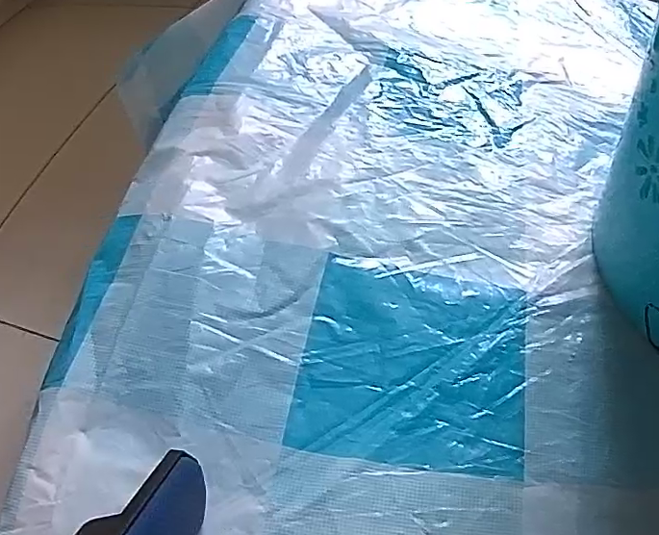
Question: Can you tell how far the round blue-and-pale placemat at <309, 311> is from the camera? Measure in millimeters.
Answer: I can't see the round blue-and-pale placemat here.

Question: Point to the table, then give the depth in millimeters.
Answer: <404, 204>, 170 millimeters

Question: If I drew a straight line from the surface at <292, 81> to the surface at <453, 110>, how long would it be? Measure in millimeters.
Answer: Measured in 3D, the distance from the surface at <292, 81> to the surface at <453, 110> is 58 millimeters.

